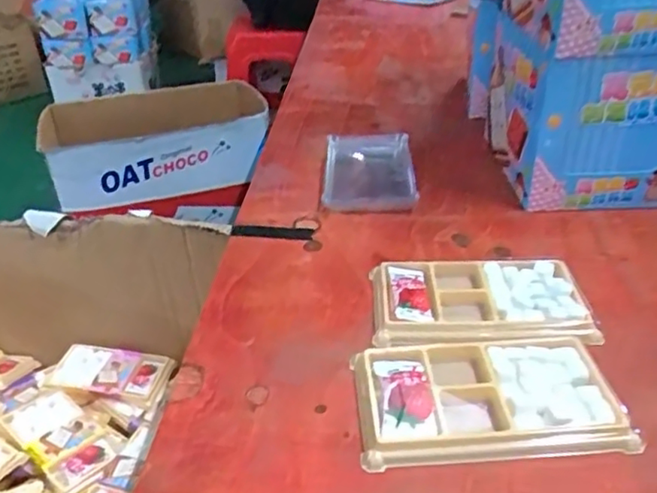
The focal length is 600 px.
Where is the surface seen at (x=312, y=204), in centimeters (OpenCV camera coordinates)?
(-1.4, -3.8, 53.6)

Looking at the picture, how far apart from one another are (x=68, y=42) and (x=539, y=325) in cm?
264.2

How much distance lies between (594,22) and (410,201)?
19.5 cm

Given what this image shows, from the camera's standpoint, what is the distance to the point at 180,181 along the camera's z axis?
60.28 inches

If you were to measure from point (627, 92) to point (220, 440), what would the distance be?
1.243 ft

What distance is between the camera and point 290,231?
49.3 centimetres

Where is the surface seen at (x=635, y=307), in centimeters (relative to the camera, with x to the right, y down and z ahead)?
(20.6, 4.1, 40.1)

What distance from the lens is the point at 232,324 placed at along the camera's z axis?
401 millimetres

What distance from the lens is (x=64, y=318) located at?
0.794 m

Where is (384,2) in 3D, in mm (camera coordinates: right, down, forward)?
(127, -552, 1351)

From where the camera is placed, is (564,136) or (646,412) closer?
(646,412)

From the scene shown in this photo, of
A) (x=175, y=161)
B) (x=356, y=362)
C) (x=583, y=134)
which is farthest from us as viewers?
(x=175, y=161)

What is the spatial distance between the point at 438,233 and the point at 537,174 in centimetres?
9.4

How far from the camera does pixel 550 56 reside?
43.7 centimetres

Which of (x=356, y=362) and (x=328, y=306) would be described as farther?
(x=328, y=306)

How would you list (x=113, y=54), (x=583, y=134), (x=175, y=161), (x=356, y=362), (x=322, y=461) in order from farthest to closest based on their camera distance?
1. (x=113, y=54)
2. (x=175, y=161)
3. (x=583, y=134)
4. (x=356, y=362)
5. (x=322, y=461)

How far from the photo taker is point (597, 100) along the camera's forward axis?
0.450 m

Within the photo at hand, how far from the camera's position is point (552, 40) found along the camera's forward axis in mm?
434

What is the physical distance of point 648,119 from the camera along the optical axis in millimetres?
462

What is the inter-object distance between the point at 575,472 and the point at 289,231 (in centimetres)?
28.2

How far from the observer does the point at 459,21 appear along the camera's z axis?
4.237ft

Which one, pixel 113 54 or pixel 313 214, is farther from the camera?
pixel 113 54

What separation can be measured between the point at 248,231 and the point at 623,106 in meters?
0.310
